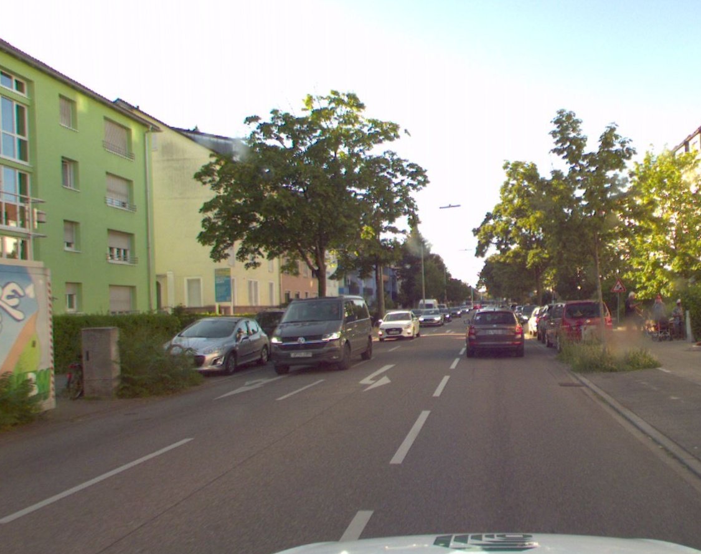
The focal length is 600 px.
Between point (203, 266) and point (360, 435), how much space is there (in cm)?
3889

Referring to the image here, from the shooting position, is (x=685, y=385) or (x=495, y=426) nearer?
(x=495, y=426)

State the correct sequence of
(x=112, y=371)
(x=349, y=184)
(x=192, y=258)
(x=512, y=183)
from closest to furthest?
(x=112, y=371)
(x=349, y=184)
(x=512, y=183)
(x=192, y=258)

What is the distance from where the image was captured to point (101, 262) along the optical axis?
32.1m

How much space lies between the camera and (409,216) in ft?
88.7

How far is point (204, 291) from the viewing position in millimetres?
44684

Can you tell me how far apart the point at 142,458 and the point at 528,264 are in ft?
95.2

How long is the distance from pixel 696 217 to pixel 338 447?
1089 inches

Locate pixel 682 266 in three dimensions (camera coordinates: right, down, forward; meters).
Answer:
(15.51, -0.52, 25.86)

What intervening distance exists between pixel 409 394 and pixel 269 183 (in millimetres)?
15568

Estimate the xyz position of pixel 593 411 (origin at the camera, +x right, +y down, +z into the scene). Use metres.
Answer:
(3.51, 1.92, 8.14)

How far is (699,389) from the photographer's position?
913 cm

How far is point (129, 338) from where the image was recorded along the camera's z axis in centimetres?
1321

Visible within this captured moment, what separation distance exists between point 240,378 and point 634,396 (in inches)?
400

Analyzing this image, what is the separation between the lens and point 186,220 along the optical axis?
45.5 m

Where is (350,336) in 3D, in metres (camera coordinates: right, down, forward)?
(0.10, 1.58, 16.49)

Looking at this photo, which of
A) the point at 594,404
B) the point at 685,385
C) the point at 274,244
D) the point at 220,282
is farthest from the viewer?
the point at 220,282

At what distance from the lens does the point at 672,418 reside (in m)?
7.09

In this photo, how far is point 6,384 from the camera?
9.93m

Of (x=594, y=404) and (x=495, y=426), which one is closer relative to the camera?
(x=495, y=426)

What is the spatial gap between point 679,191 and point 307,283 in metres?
43.3

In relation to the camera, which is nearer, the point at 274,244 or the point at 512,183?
the point at 274,244

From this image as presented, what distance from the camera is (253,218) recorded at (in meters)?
29.5
